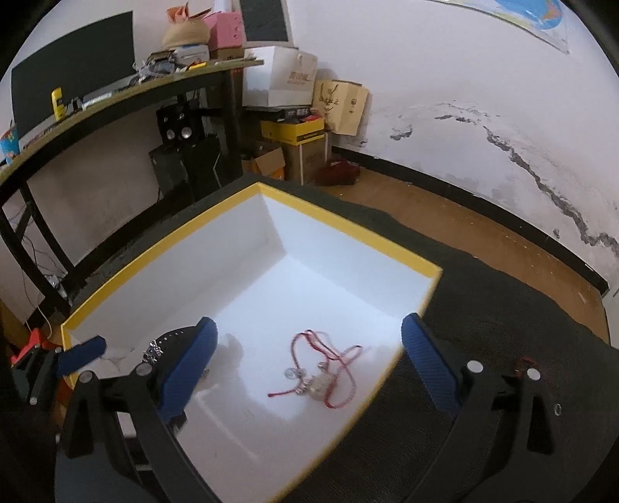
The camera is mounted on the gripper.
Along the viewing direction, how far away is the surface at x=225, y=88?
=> That's 65.2 centimetres.
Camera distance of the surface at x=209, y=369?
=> 22.6 centimetres, roughly.
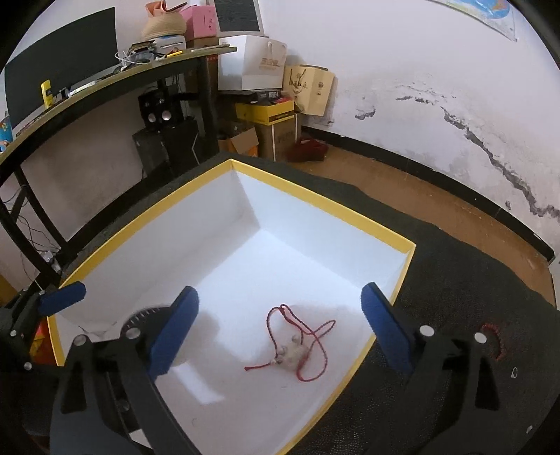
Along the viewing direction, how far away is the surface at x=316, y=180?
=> That's 42.5 centimetres.
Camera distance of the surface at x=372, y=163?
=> 135.2 centimetres, roughly.
